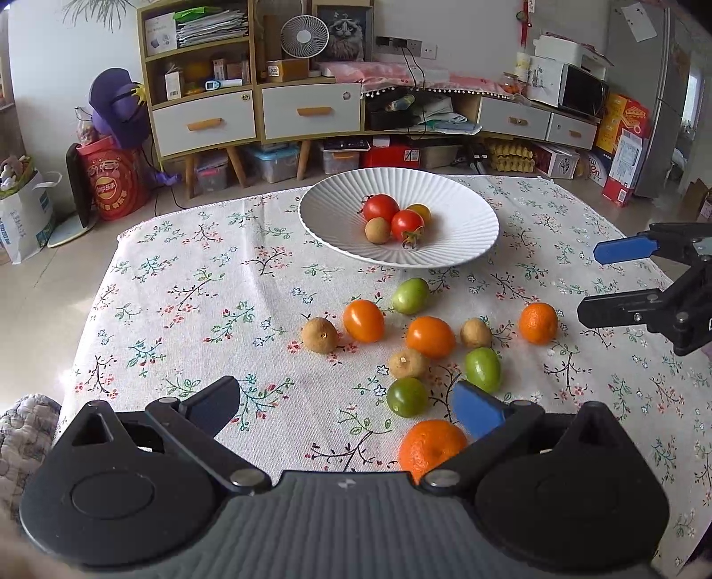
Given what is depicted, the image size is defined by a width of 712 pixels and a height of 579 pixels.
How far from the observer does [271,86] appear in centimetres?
91.7

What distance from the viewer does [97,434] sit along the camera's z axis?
7.1 centimetres

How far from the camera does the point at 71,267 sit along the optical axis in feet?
2.811

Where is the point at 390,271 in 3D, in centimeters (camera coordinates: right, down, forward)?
(4.2, -3.1, 31.5)

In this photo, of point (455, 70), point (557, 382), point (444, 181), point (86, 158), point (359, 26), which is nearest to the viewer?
point (557, 382)

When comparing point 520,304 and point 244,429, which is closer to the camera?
point 244,429

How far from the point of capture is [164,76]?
0.784 meters

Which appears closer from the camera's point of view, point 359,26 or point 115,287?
point 115,287

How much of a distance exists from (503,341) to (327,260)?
18.2 centimetres

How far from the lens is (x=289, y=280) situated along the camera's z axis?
0.302m

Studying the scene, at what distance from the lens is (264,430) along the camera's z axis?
0.200 m

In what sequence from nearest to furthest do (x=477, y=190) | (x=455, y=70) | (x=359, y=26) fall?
1. (x=477, y=190)
2. (x=359, y=26)
3. (x=455, y=70)

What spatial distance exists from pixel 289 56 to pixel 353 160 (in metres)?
0.497

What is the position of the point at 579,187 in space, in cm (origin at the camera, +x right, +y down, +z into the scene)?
(131.7, -66.3, 144.3)

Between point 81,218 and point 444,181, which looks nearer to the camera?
point 444,181

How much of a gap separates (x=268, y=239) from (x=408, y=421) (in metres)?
0.244

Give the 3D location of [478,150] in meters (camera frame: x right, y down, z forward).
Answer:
(0.591, -0.689, 1.288)

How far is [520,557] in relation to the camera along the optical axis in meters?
0.036

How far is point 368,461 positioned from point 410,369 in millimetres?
67

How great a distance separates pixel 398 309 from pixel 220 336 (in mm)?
147

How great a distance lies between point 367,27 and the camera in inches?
40.19

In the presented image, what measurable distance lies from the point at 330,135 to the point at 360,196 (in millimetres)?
887

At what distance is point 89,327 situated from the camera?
258mm
